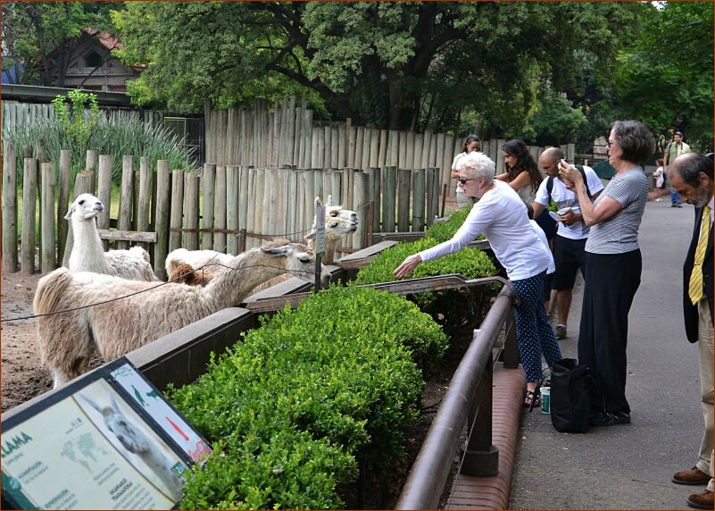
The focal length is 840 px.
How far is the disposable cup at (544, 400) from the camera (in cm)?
639.8
